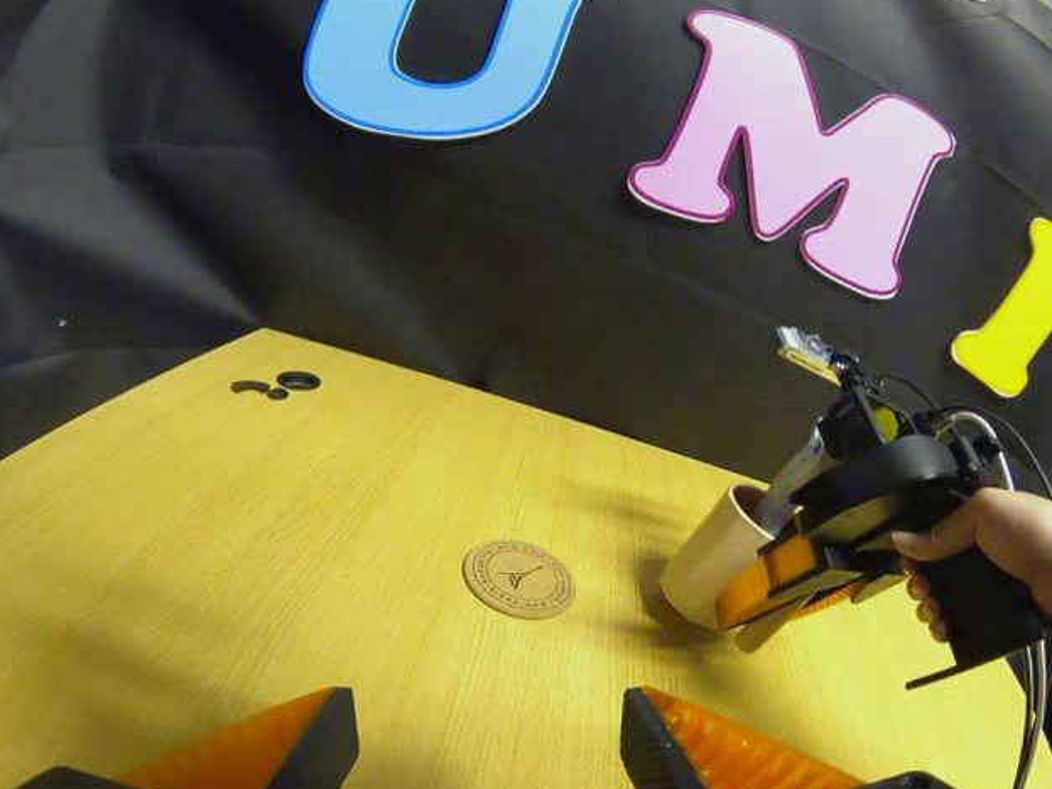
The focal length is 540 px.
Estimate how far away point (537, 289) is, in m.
0.623
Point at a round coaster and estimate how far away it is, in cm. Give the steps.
Position in the image: (517, 576)
Edge pixels: (469, 554), (567, 603)
Size in pixels = √((567 − 469)² + (603 − 554)²) = 110 px
Real size ≈ 8.8 cm
Depth = focal length × real size ÷ size in pixels = 540 × 8.8 ÷ 110 = 43.2 cm
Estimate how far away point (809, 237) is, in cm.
50.5
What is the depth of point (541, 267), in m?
0.606
